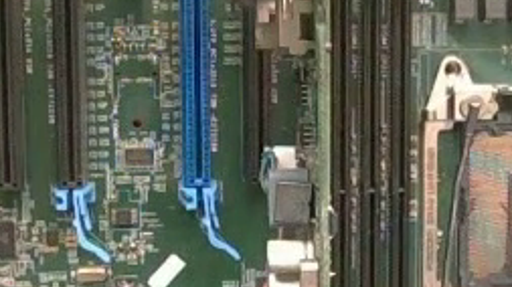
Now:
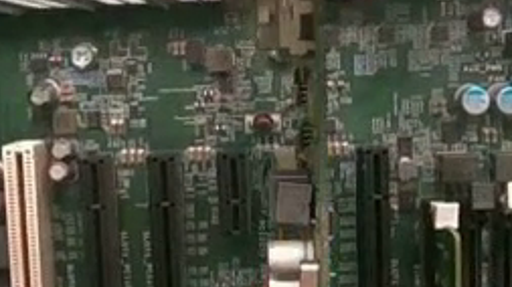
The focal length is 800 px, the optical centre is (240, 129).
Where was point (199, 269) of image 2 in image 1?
[96, 24]
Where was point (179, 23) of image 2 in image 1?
out of view
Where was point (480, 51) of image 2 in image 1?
out of view
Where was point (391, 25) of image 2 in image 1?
out of view
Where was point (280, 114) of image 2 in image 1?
out of view
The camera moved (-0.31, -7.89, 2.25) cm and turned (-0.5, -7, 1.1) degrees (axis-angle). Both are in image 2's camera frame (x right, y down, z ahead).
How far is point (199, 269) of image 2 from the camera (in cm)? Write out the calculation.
Match in image 1: (96, 24)
Lens distortion: small
Corrected for the turn = (96, 24) rotated by (0.5, 7, -1.1) degrees = (193, 20)
Shift in y = 20 - 269 = -249 px
Pixels from centre = 20 - 129 = -109 px
Depth = (focal length · move down - pixels from centre · move ahead) / shift = (800 · (-7.89) - (-109) · 2.25) / (-249) = (-6312 - (-245.25)) / (-249) = -6066.75 / (-249) = 24.4 cm
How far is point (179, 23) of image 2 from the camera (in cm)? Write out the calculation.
Match in image 1: out of view, so can't triangulate
Depth by eye ≈ 23.6 cm
